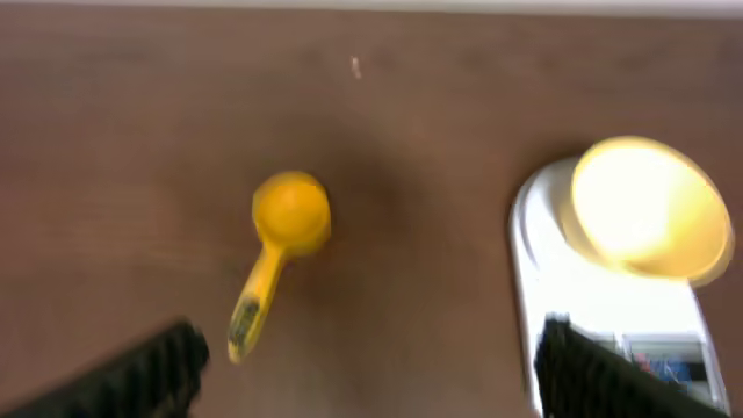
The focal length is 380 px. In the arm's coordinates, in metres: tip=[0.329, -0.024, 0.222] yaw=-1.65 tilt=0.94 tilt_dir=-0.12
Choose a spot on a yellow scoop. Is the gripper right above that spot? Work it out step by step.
Yellow scoop: at (266, 269)
Going straight down, the gripper lands at: (354, 384)
Gap right in the picture ≈ -0.079 m
Gap up in the picture ≈ 0.088 m
Picture right, in the arm's axes = (cos(yaw), sin(yaw)) = (cos(-1.65), sin(-1.65)) = (-0.079, -0.997)
Picture up, in the arm's axes = (-sin(yaw), cos(yaw)) = (0.997, -0.079)
Move = gap right × picture right + gap up × picture up = -0.079 × (-0.079, -0.997) + 0.088 × (0.997, -0.079) = (0.094, 0.072) m
Goal = tip + move = (0.329, -0.024) + (0.094, 0.072) = (0.423, 0.048) m
Distance to move = √(0.094² + 0.072²) = 0.118 m
Lined up (within 0.02 m)? 0.118 ≥ 0.02, so no
